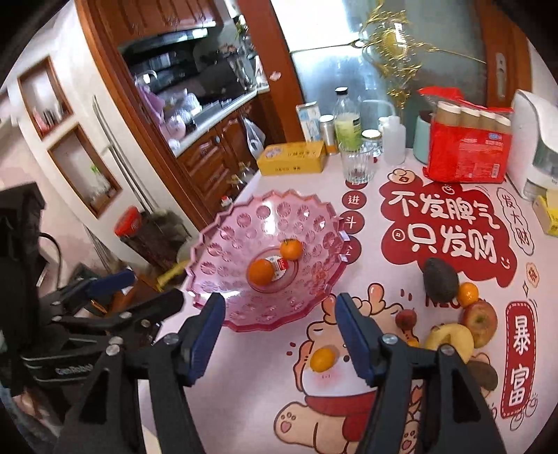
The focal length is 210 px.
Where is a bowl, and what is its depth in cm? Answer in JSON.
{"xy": [250, 232], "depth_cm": 43.1}
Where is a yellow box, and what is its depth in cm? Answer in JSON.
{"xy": [295, 156], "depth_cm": 53.8}
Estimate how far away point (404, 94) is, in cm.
42.4
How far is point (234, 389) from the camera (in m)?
0.264
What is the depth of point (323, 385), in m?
0.239
